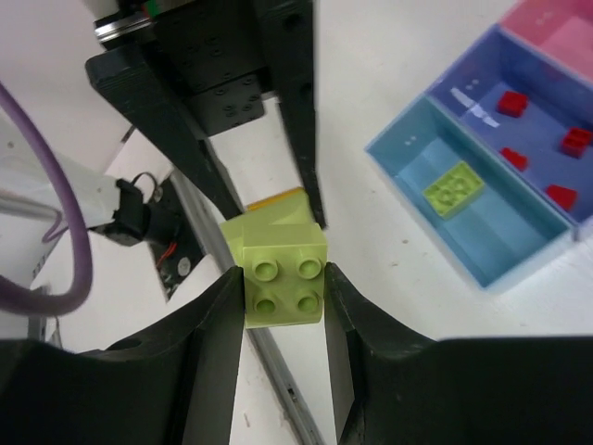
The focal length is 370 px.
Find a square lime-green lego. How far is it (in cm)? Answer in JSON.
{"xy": [460, 185], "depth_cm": 34.8}
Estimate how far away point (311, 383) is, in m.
0.420
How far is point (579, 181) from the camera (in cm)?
30.2
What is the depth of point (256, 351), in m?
0.476
